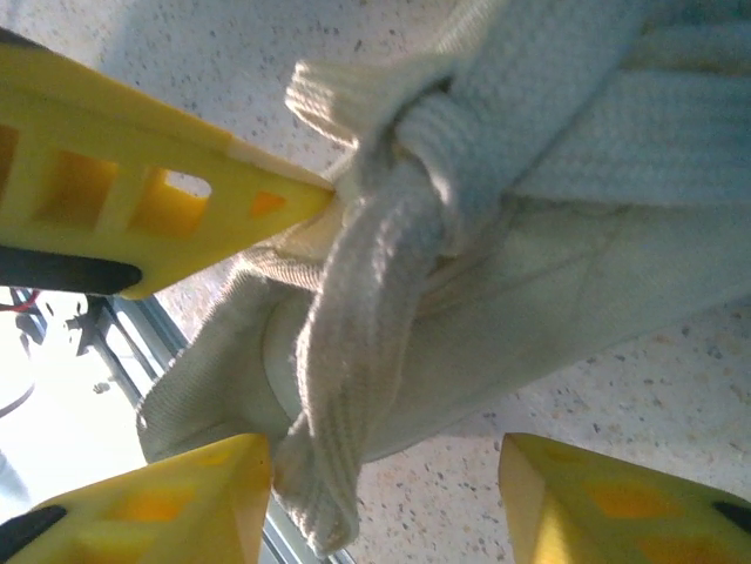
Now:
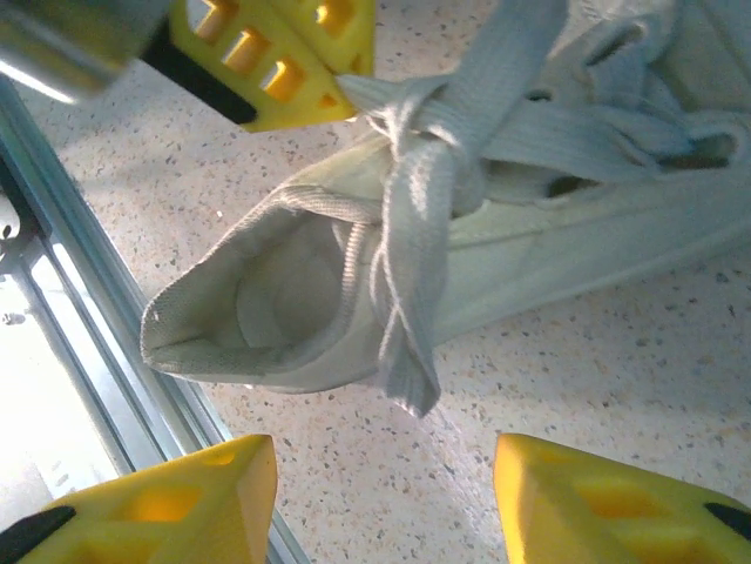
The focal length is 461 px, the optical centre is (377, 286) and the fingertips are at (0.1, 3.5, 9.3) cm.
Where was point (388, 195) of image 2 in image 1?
[328, 266]
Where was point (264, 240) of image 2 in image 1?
[252, 308]
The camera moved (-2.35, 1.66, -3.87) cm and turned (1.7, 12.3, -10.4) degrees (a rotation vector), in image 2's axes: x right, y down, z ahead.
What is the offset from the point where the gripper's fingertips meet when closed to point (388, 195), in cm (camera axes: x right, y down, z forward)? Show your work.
Match in image 1: (328, 266)
Lens distortion: small
With the camera's turn undone = (328, 266) rotated by (-1.7, -12.3, 10.4) degrees = (228, 261)
Shift in x = 228 - 388 = -160 px
Pixels from centre = 228 - 377 = -149 px
Depth = (focal length * move right - pixels from centre * move ahead) / shift = (461 * (-2.35) - (-149) * (-3.87)) / (-160) = (-1083.35 - 576.63) / (-160) = -1659.98 / (-160) = 10.4 cm
Right of the camera = (x - centre x) * depth / focal length = (388 - 377) * 10.4 / 461 = 0.2 cm
Down from the camera = (y - centre y) * depth / focal length = (195 - 286) * 10.4 / 461 = -2.1 cm
From the fingertips = (right, down, depth) - fingertips = (0.2, -2.1, 10.4) - (0.1, 3.5, 9.3) = (0.1, -5.6, 1.1) cm
If I closed now, would that point be between the fingertips? no
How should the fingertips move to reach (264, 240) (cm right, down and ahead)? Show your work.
Match in image 1: (252, 308)
Lens distortion: small
With the camera's turn undone = (252, 308) rotated by (-1.7, -12.3, 10.4) degrees = (134, 290)
Shift in x = 134 - 264 = -130 px
Pixels from centre = 134 - 377 = -243 px
Depth = (focal length * move right - pixels from centre * move ahead) / shift = (461 * (-2.35) - (-243) * (-3.87)) / (-130) = (-1083.35 - 940.41) / (-130) = -2023.76 / (-130) = 15.6 cm
Right of the camera = (x - centre x) * depth / focal length = (264 - 377) * 15.6 / 461 = -3.8 cm
Down from the camera = (y - centre y) * depth / focal length = (240 - 286) * 15.6 / 461 = -1.6 cm
From the fingertips = (right, down, depth) - fingertips = (-3.8, -1.6, 15.6) - (0.1, 3.5, 9.3) = (-3.9, -5.1, 6.3) cm
If I closed now, would that point be between the fingertips? no
